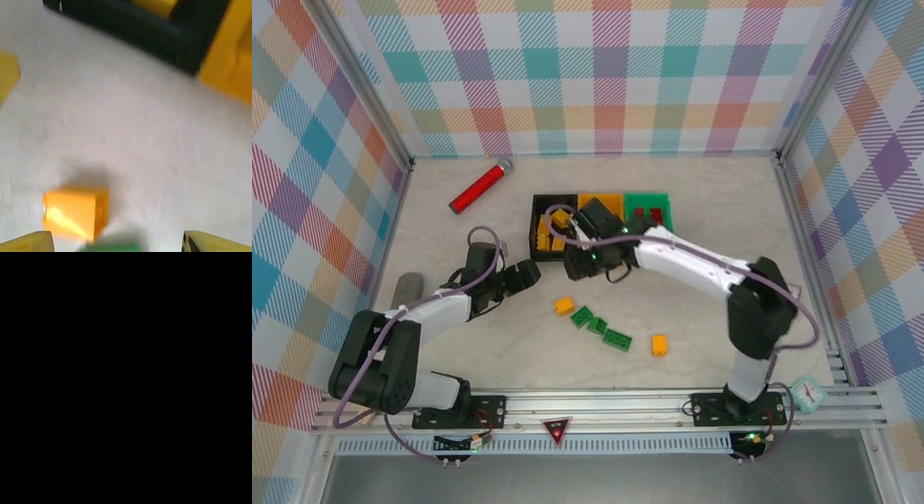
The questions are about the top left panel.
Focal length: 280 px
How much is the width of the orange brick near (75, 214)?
4.8 centimeters.
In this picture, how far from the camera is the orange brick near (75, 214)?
19.6 centimeters.
